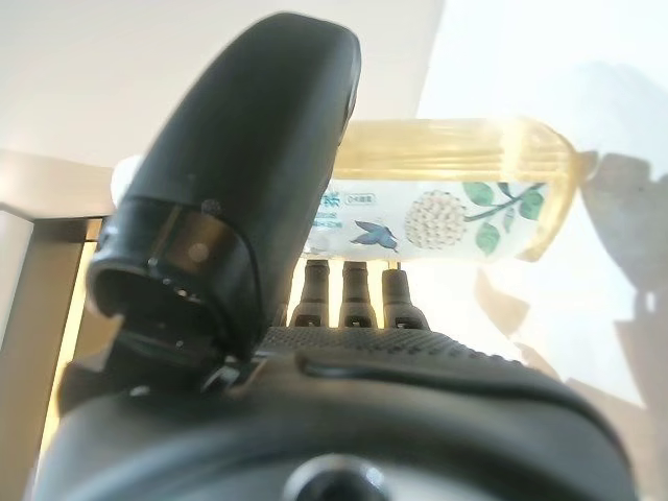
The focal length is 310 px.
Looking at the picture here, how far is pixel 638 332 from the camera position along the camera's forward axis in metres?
0.08

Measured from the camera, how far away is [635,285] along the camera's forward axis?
0.275 feet

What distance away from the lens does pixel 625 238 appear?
8.7 cm

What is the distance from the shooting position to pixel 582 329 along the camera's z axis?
10.2 centimetres

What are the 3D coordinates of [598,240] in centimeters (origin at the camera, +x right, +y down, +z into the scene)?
(8.8, -0.3, 9.6)

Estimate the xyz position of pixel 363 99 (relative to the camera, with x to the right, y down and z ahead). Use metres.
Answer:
(0.056, -0.153, 0.323)

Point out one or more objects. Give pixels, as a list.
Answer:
- bottle (449, 198)

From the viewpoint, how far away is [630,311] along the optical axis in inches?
3.34

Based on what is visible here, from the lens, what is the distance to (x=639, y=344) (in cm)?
8.2

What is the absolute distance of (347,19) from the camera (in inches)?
9.75

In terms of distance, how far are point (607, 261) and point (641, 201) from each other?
0.064 feet

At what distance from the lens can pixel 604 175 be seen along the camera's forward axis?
0.305 ft
